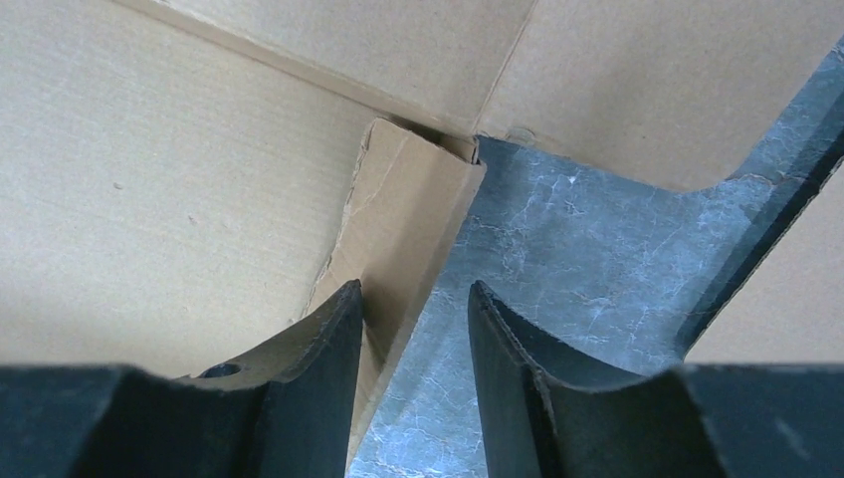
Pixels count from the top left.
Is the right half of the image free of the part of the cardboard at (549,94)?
no
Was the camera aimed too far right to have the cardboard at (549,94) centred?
no
